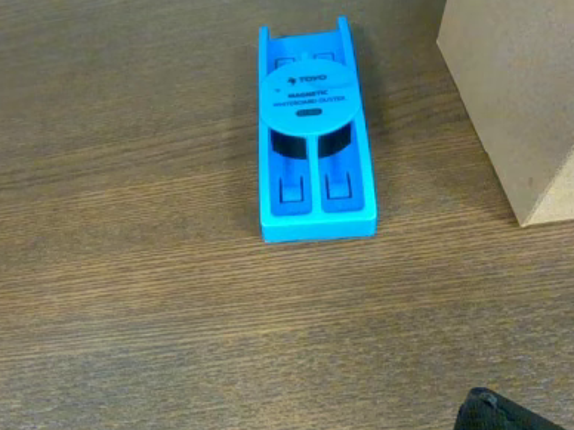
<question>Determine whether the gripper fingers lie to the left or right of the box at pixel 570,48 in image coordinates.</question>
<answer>Left</answer>
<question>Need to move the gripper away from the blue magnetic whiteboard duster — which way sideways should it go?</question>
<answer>Left</answer>
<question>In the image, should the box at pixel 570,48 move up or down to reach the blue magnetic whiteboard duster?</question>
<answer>Down</answer>
